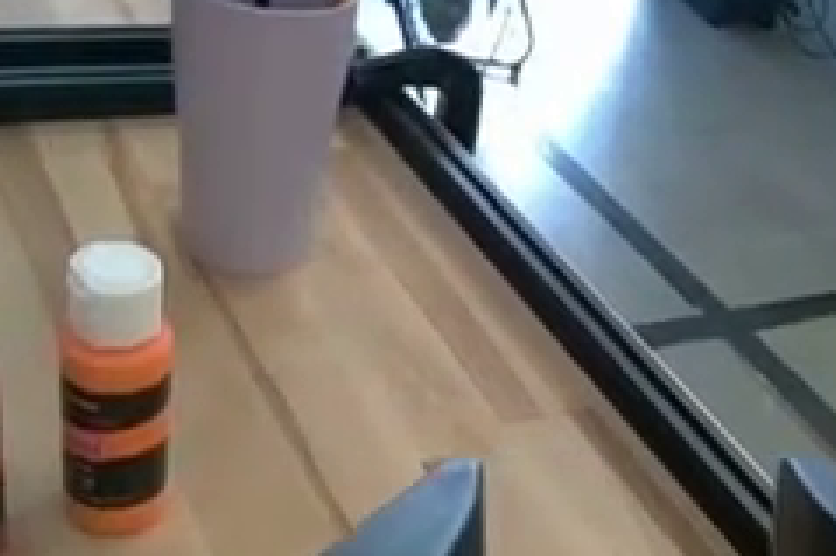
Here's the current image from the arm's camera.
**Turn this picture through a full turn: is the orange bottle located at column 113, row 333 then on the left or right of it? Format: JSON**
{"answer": "left"}

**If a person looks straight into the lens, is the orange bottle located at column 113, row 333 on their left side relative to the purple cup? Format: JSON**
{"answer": "no"}

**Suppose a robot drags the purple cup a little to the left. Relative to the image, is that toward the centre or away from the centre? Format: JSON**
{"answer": "away from the centre"}

